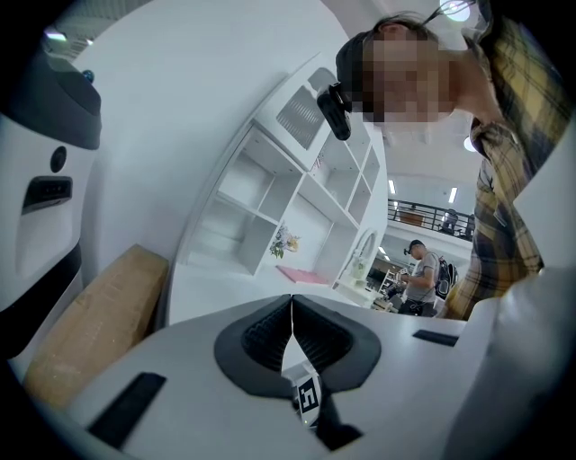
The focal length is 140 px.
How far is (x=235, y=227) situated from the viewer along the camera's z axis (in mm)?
657

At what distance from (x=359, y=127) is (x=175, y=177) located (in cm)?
113.4

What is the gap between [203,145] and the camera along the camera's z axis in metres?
0.448

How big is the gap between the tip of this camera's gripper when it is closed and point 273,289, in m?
0.453

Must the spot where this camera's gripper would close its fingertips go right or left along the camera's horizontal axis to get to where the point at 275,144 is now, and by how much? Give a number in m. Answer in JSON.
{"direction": "left", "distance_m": 0.056}

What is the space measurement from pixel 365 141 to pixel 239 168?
934 mm

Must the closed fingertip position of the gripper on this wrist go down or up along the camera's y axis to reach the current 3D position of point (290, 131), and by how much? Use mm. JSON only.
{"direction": "up", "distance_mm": 413}

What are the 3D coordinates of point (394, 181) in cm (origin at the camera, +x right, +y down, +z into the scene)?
(442.3, -205.5, 470.1)

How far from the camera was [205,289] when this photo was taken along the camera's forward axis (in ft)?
1.025

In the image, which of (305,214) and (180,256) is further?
(305,214)

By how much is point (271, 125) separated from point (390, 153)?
662.0 cm

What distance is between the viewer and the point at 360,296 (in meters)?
1.336

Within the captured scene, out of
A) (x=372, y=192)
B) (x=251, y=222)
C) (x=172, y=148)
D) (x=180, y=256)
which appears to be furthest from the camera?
(x=372, y=192)

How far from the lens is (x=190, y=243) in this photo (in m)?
0.359

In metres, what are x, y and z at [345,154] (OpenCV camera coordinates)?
(0.341, -0.459, 0.737)

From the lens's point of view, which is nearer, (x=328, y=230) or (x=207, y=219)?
(x=207, y=219)

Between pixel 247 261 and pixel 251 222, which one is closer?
pixel 247 261

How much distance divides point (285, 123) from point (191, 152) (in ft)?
1.271

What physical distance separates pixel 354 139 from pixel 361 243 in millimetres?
1255

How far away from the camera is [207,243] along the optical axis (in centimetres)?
58.3

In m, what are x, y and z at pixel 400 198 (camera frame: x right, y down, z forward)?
(4.633, -1.330, 4.702)

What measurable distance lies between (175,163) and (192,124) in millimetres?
182

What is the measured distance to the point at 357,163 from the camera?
0.769 metres

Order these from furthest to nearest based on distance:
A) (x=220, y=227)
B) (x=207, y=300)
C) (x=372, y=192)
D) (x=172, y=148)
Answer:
(x=372, y=192)
(x=220, y=227)
(x=172, y=148)
(x=207, y=300)

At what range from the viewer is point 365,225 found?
1681 millimetres

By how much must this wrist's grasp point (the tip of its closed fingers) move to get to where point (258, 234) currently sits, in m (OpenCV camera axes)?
(-0.146, -0.034, 0.493)

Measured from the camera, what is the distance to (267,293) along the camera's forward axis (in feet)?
1.523
